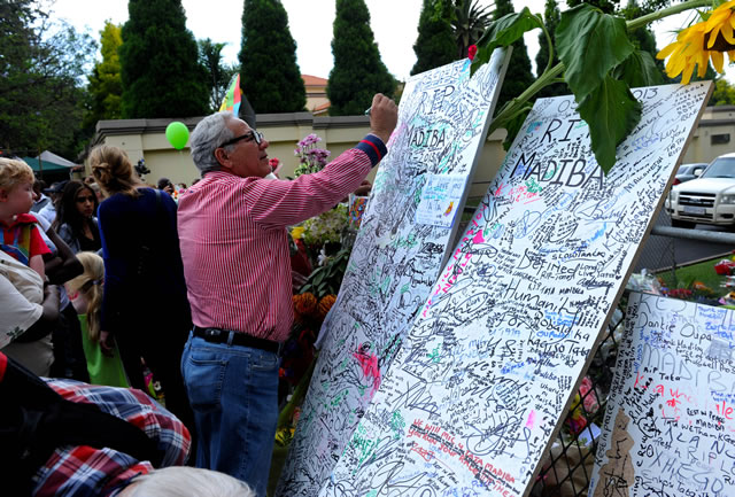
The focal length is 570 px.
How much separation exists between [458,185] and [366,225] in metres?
0.73

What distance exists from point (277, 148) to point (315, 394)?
15.0 meters

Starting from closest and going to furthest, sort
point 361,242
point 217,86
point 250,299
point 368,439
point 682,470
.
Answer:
point 682,470 < point 368,439 < point 250,299 < point 361,242 < point 217,86

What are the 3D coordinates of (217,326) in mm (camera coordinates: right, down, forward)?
(-599, 312, 2279)

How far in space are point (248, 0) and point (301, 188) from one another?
823 inches

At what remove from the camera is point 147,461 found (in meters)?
1.13

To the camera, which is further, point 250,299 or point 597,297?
point 250,299

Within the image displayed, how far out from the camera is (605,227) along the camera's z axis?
1.58m

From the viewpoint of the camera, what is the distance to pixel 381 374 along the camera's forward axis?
2.18 metres

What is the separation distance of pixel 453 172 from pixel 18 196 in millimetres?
2300

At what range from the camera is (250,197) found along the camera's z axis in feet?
7.31

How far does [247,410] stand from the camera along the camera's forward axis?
228cm

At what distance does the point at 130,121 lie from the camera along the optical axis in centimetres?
1539

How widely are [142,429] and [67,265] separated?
2599mm

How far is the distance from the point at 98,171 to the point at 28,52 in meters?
20.3

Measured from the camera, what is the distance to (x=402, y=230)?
2.35 m

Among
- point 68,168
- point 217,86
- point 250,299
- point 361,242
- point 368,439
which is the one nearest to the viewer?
point 368,439

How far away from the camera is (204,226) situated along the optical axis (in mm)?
2312

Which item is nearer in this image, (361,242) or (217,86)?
(361,242)

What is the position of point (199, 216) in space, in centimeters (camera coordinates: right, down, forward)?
(-69, -13, 233)

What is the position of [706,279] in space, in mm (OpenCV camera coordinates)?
(4384, 401, 7363)

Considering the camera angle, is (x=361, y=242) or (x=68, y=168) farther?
(x=68, y=168)

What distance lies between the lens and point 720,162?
43.0 ft
